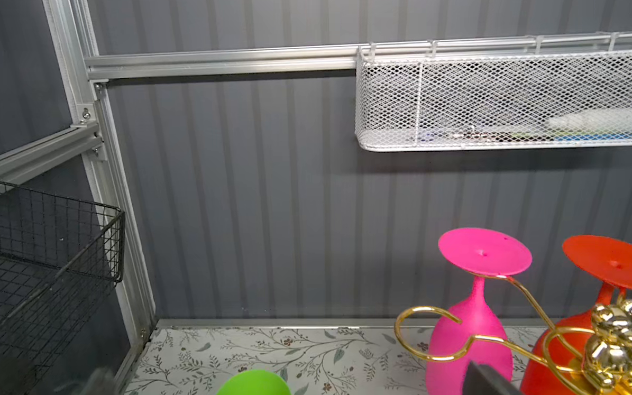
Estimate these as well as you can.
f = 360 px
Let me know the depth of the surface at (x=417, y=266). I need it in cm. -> approx. 69.0 cm
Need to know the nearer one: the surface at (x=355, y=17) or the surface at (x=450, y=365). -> the surface at (x=450, y=365)
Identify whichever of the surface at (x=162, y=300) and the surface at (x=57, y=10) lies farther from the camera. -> the surface at (x=162, y=300)
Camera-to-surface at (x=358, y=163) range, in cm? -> approx. 60.9 cm
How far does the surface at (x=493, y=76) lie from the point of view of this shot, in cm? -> approx. 43.3 cm
